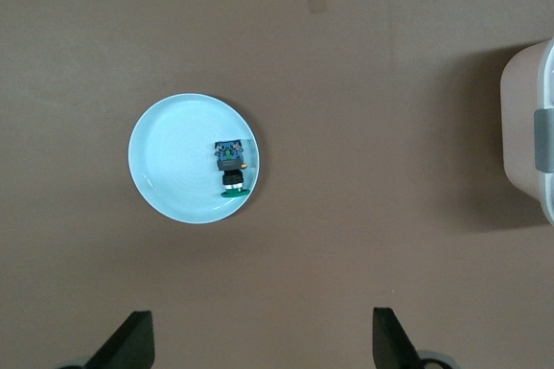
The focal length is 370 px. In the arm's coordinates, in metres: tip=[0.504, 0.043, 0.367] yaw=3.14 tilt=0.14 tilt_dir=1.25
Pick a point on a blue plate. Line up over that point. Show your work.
Blue plate: pixel (172, 160)
Where the gripper would land: (293, 159)
Error right in the image ≈ -0.175 m
Error up in the image ≈ 0.001 m
Image right, in the arm's axes = (cos(yaw), sin(yaw)) = (cos(3.14), sin(3.14)) = (-1.000, 0.002)
Image up, in the arm's axes = (-sin(yaw), cos(yaw)) = (-0.002, -1.000)
Move = error right × image right + error up × image up = -0.175 × (-1.000, 0.002) + 0.001 × (-0.002, -1.000) = (0.175, -0.001) m
New position = tip + move = (0.504, 0.043) + (0.175, -0.001) = (0.679, 0.042) m
Length of the move = √(0.175² + (-0.001)²) = 0.175 m
Already lined up (within 0.02 m)? 0.175 ≥ 0.02, so no
